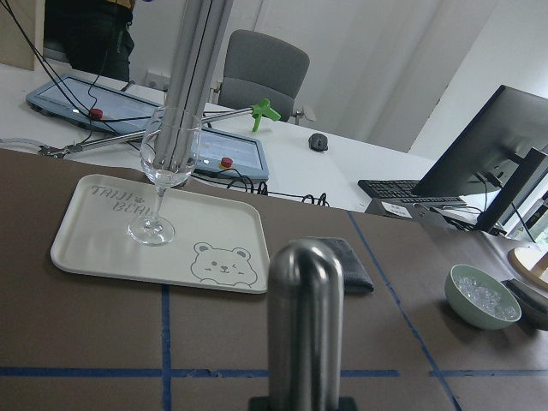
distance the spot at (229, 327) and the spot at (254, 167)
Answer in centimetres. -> The distance is about 61.7cm.
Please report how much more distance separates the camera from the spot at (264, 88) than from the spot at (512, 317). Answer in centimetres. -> The spot at (264, 88) is farther by 150.7cm.
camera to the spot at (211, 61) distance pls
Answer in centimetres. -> It's 60.8cm away.
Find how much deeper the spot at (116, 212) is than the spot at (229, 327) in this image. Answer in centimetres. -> The spot at (116, 212) is farther by 10.1cm.
